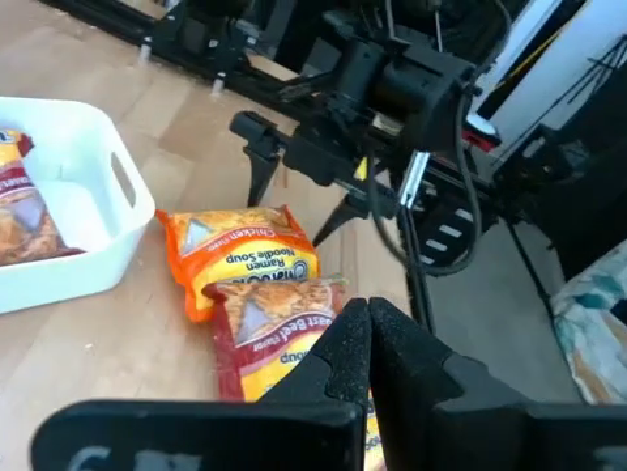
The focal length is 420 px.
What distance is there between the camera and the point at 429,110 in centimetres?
32.9

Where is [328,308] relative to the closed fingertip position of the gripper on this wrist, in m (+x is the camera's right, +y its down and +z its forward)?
(0.000, 0.042, 0.256)

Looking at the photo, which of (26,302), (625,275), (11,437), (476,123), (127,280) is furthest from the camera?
(476,123)

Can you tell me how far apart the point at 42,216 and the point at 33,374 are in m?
0.11

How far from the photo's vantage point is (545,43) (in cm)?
276.6

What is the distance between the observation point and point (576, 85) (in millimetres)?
3084

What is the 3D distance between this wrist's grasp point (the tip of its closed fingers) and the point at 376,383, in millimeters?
24

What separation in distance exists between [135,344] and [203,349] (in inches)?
2.01

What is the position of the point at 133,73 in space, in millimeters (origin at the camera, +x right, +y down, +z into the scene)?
(-235, -212, 560)

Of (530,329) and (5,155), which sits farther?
(530,329)

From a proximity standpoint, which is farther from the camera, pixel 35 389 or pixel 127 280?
pixel 127 280

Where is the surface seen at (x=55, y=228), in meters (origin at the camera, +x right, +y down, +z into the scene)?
(-0.188, -0.005, 0.312)

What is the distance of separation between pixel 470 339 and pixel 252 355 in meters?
1.72

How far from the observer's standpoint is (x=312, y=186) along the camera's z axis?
22.60 inches

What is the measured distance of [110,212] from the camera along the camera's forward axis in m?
0.36

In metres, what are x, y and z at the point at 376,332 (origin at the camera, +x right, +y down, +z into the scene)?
(0.013, 0.020, 0.085)

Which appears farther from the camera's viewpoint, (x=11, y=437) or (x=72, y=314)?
(x=72, y=314)

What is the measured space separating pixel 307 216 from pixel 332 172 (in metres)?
0.17

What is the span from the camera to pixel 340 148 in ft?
1.18

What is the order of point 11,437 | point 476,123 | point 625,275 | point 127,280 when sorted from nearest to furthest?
point 11,437, point 127,280, point 625,275, point 476,123

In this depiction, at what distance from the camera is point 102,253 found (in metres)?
0.29

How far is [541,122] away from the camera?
326.8cm

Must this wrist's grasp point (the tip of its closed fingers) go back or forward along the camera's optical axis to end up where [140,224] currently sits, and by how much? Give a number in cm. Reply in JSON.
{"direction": "forward", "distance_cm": 18.8}

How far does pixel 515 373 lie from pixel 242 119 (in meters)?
1.82

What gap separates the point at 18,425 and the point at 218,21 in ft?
1.79

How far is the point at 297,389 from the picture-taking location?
0.06 metres

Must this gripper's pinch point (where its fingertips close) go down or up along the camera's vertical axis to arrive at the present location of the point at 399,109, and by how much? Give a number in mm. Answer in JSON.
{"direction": "up", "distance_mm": 126}
